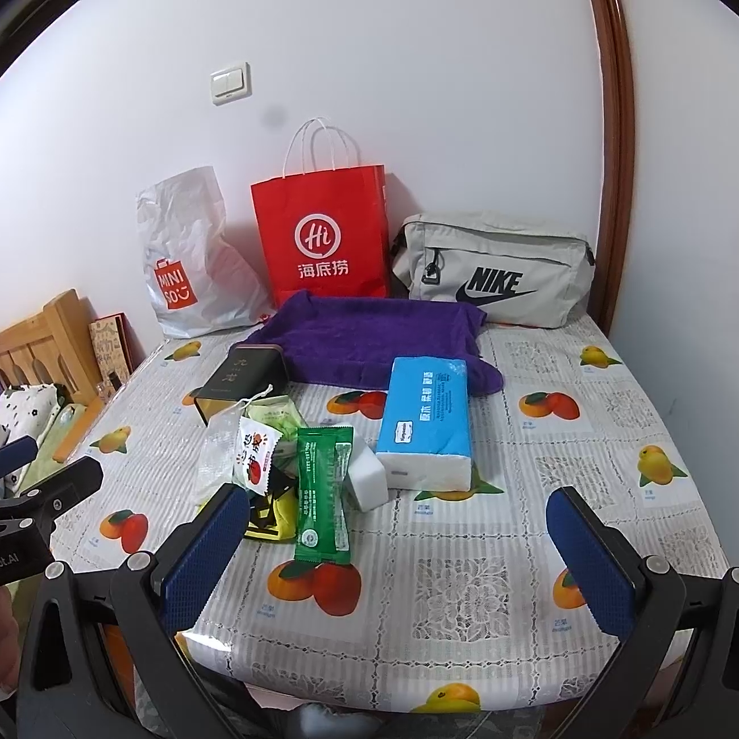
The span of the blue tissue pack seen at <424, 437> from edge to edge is 0.085 m.
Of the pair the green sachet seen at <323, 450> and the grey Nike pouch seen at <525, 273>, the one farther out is the grey Nike pouch.
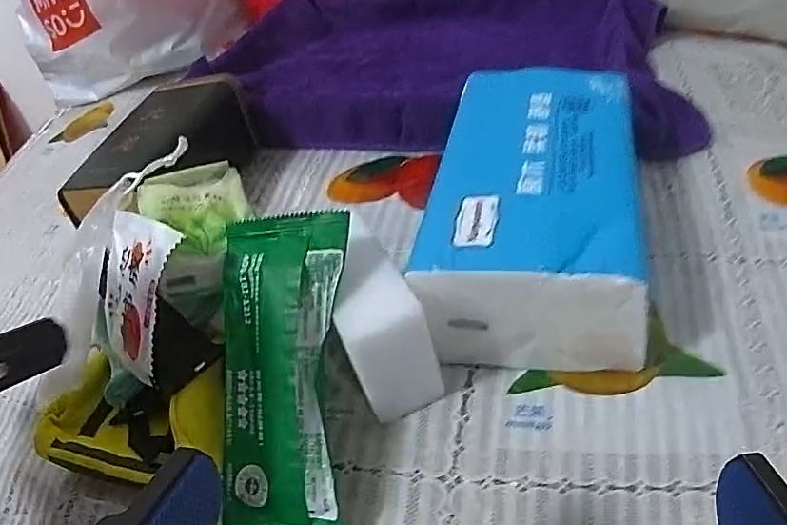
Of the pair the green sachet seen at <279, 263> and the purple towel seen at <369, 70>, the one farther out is the purple towel.
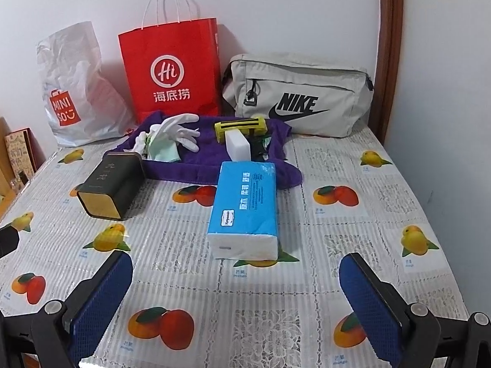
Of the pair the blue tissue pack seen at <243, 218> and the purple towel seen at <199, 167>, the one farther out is the purple towel.
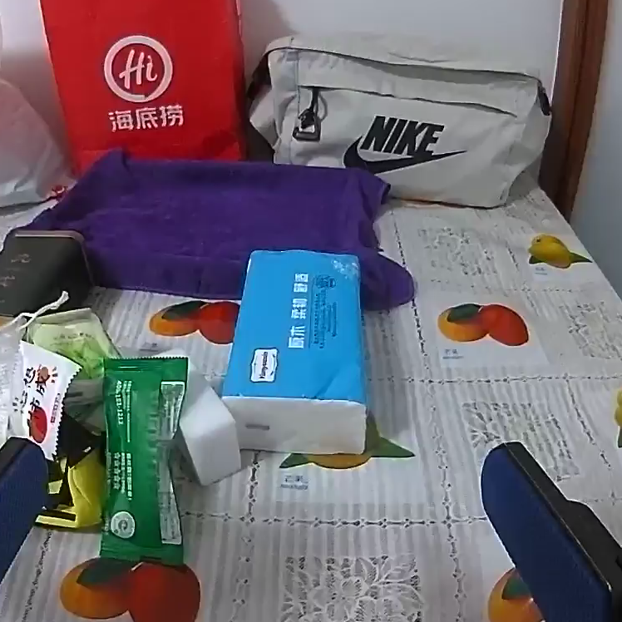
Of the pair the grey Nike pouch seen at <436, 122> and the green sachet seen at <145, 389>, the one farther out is the grey Nike pouch.
